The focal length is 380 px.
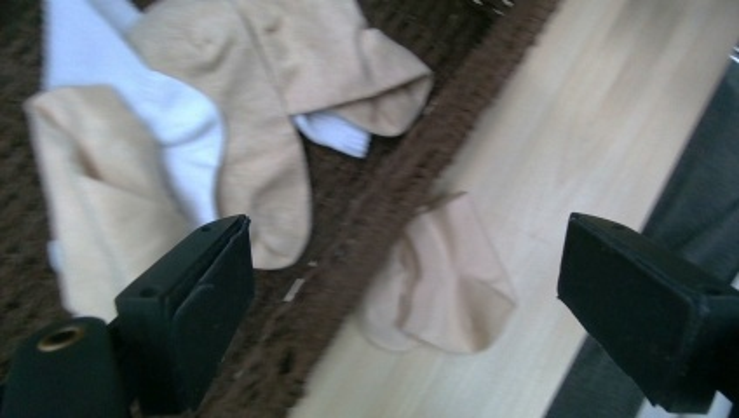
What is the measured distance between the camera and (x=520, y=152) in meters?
0.264

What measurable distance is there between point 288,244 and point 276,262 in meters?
0.012

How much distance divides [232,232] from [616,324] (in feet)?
0.280

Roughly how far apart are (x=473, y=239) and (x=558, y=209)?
0.067m

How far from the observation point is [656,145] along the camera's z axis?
0.916 feet

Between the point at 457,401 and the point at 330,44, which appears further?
the point at 457,401

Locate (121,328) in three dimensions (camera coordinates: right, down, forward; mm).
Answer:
(-40, 19, 61)

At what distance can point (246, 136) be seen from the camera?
0.732 ft

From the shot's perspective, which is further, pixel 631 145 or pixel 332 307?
pixel 631 145

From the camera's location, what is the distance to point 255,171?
224 millimetres

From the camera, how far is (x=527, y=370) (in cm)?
25.2

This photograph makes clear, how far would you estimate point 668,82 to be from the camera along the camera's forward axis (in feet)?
0.935

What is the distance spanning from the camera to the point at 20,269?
21.1cm

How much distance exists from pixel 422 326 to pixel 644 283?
7.37 inches

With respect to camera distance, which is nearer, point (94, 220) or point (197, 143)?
point (94, 220)

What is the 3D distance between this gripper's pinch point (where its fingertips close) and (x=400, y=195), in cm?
3.4

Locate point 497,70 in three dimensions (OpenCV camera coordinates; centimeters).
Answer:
(4.8, -5.2, 14.1)

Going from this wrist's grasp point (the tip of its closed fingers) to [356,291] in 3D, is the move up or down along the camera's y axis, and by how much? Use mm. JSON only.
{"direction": "down", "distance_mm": 22}

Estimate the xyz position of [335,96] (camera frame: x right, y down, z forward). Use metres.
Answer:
(-0.020, -0.065, 0.219)

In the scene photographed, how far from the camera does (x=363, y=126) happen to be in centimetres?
22.8

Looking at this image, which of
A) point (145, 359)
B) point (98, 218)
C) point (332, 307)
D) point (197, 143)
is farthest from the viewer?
point (197, 143)

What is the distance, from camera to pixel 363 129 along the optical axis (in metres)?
0.229

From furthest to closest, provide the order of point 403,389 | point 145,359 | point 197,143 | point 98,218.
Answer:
point 403,389
point 197,143
point 98,218
point 145,359

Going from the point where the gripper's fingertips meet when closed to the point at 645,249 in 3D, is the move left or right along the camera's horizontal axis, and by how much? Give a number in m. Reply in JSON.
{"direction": "right", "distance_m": 0.045}

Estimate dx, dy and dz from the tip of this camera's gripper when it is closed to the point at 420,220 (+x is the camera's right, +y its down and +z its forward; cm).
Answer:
(2.4, 0.0, 13.6)

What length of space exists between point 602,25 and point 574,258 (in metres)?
0.272

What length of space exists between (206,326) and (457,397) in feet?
0.714
